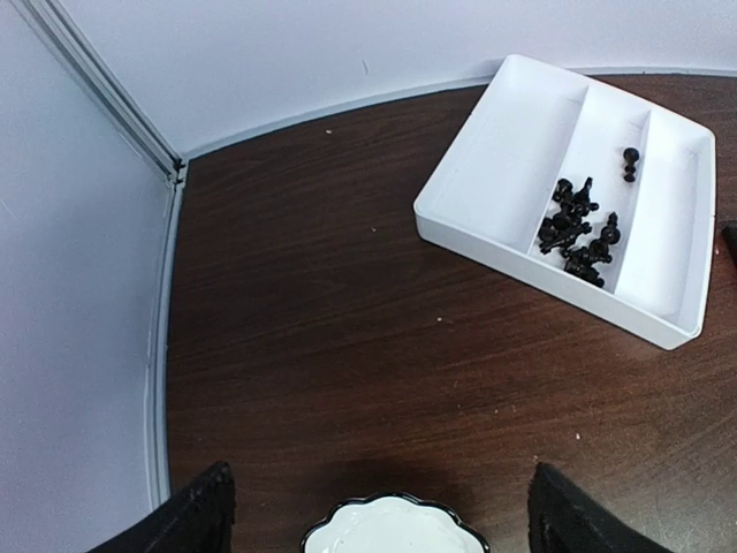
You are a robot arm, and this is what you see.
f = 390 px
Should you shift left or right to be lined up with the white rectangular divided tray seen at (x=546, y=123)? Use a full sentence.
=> To reach the white rectangular divided tray seen at (x=546, y=123), the hand has to go right.
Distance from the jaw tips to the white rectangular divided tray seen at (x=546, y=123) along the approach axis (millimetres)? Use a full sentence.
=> To be level with the white rectangular divided tray seen at (x=546, y=123), the gripper must still advance 373 millimetres.
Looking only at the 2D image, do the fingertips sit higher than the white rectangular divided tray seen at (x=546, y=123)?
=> No.
